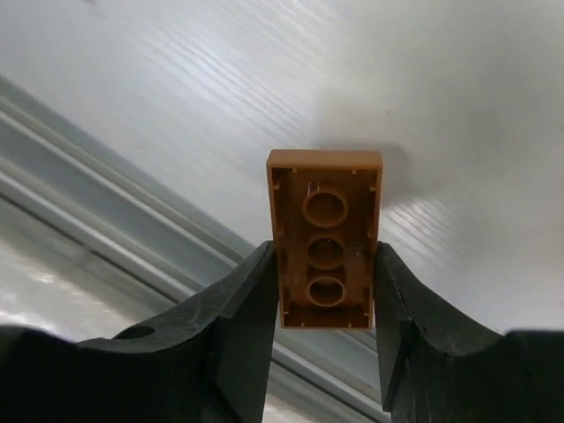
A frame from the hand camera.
Q: Depth estimate for the grey strip, please.
A: Approx. 17.5 cm.
Q: Depth estimate for the orange-brown brick, please.
A: Approx. 13.2 cm.
Q: What's the spatial distance between the orange-brown brick seen at 325,193 and the grey strip seen at 33,157?
A: Approx. 12.7 cm.
